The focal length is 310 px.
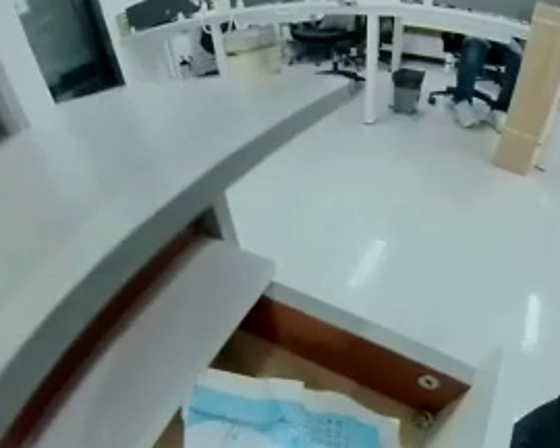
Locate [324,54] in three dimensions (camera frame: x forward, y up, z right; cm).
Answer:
(418.4, 226.1, 52.6)

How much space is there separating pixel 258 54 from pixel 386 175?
162.2 centimetres

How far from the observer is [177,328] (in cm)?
13.8

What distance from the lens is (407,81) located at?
216.1 cm

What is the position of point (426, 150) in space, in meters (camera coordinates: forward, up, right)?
(1.785, 0.470, 0.831)

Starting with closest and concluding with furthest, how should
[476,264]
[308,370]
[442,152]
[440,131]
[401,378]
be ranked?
1. [401,378]
2. [308,370]
3. [476,264]
4. [442,152]
5. [440,131]

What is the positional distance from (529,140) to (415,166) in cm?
65.0

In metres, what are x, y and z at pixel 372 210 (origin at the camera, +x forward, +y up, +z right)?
(1.346, 0.069, 0.392)

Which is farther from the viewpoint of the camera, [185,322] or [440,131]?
[440,131]

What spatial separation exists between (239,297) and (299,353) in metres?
0.066

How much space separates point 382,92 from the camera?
8.457ft

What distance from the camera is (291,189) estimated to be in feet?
5.073

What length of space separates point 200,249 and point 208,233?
1.4 centimetres

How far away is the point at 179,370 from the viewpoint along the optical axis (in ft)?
0.393

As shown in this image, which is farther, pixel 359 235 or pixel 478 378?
pixel 359 235

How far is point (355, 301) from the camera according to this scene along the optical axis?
3.168 ft

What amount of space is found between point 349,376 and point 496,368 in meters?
0.090

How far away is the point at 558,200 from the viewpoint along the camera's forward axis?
1357mm

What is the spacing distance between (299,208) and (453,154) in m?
1.034

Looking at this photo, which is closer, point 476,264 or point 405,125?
point 476,264

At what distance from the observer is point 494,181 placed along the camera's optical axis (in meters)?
1.493

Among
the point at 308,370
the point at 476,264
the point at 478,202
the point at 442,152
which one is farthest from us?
the point at 442,152

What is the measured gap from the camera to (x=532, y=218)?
123.4 cm
